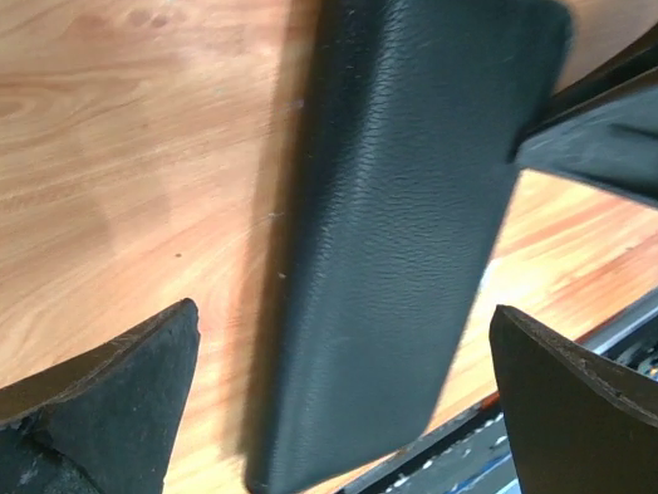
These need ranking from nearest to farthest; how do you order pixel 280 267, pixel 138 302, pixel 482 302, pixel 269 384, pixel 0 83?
pixel 0 83
pixel 138 302
pixel 280 267
pixel 269 384
pixel 482 302

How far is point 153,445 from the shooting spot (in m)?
0.114

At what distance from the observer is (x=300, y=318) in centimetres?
20.6

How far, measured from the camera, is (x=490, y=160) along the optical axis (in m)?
0.212

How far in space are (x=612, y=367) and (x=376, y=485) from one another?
296mm

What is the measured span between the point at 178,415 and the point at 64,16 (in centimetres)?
9.9

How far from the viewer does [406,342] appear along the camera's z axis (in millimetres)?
246

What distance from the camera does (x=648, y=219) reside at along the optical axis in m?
0.374

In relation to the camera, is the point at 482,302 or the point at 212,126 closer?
the point at 212,126

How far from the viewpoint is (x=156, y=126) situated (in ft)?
0.512

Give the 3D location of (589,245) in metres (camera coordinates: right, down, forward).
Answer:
(0.167, -0.001, 0.341)

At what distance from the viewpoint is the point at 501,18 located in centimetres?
18.2

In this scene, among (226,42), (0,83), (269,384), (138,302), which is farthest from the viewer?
(269,384)

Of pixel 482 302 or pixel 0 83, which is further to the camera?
pixel 482 302

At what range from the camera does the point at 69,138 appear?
5.72 inches

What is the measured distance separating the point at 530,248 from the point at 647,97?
4.85 inches

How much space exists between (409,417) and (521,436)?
172 millimetres

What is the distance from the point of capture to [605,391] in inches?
3.37

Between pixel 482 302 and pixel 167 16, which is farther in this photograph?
pixel 482 302

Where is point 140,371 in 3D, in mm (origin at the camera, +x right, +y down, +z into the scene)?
(-36, 24, 105)

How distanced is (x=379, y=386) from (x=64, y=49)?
0.186 metres

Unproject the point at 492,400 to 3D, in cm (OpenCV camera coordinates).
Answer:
(12.2, 11.4, 39.8)

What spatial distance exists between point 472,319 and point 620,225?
0.437ft
